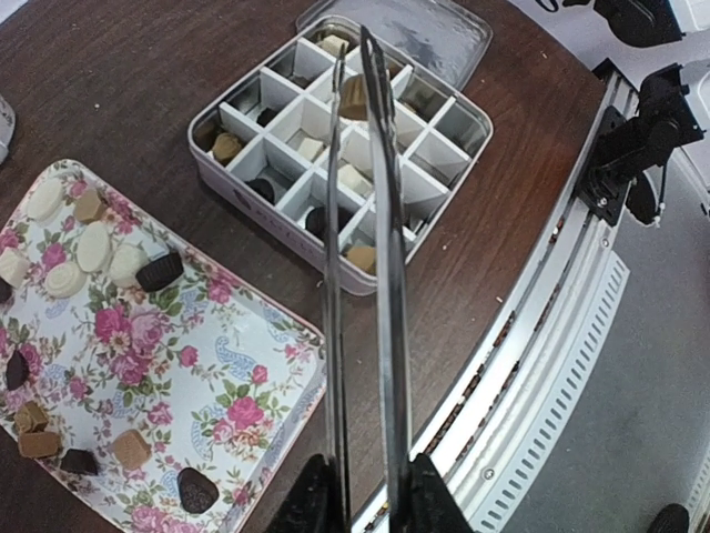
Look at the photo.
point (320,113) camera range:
26.9 cm.
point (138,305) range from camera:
24.4 cm.
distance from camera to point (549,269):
33.9 cm.
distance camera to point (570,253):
35.1 cm.
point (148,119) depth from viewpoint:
27.8 cm.
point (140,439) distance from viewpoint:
22.0 cm.
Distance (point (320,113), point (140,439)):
27.9 cm.
